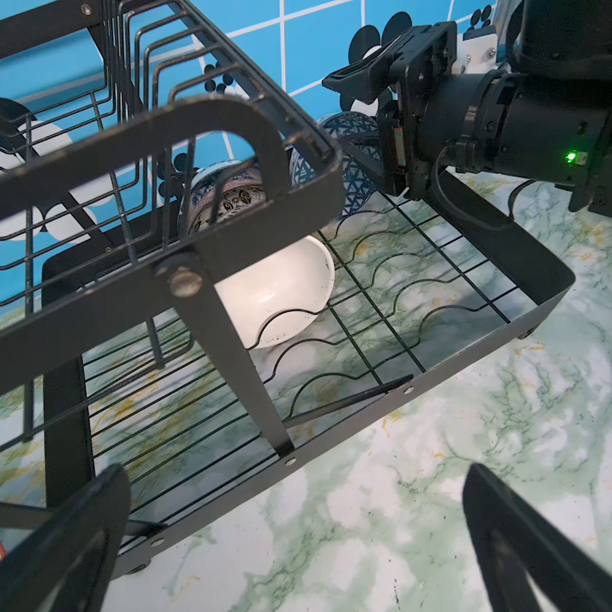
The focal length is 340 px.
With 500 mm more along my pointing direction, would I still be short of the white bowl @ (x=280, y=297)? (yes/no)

no

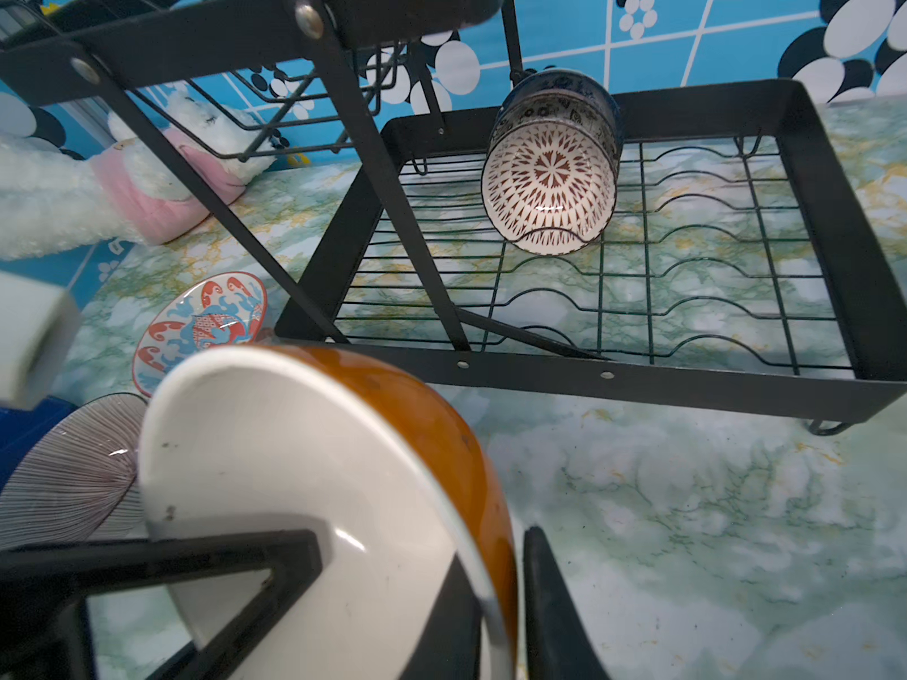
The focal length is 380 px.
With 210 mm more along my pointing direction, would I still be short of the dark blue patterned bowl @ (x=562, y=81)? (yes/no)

yes

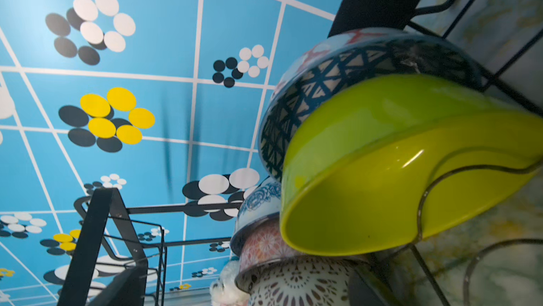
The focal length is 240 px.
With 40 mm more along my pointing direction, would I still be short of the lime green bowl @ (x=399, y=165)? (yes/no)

yes

